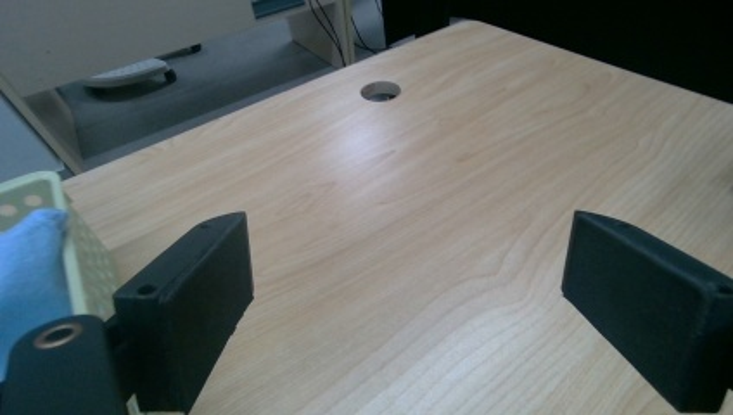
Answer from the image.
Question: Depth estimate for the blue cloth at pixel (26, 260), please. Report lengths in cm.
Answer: approximately 18.6 cm

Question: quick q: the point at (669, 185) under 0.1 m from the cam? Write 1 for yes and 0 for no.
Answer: 0

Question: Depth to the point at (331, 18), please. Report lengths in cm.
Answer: approximately 159.1 cm

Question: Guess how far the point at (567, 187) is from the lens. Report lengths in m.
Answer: approximately 0.327 m

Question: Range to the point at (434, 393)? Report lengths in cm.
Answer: approximately 21.8 cm

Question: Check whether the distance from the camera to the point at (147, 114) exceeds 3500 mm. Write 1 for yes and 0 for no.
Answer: 0

